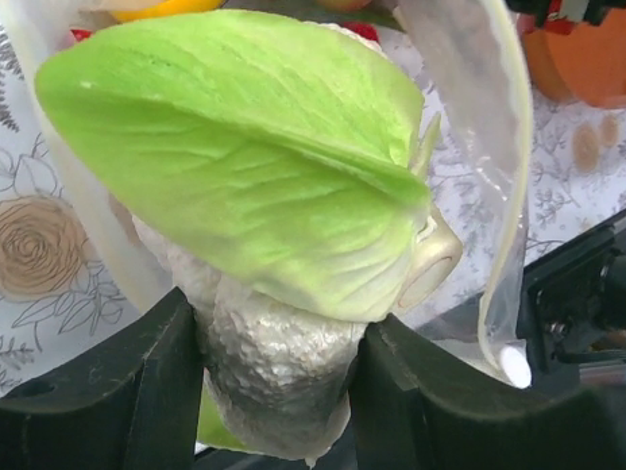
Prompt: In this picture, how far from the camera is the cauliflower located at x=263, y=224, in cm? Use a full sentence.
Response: By my estimate, the cauliflower located at x=263, y=224 is 10.1 centimeters from the camera.

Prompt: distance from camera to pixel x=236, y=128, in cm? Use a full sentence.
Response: The camera is separated from pixel x=236, y=128 by 9.3 centimeters.

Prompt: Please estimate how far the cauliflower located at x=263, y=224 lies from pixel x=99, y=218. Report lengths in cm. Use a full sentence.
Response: The Euclidean distance from the cauliflower located at x=263, y=224 to pixel x=99, y=218 measures 13.1 centimeters.

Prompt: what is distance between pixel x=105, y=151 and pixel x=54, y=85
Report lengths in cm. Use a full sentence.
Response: Pixel x=105, y=151 and pixel x=54, y=85 sit about 1.5 centimeters from each other.

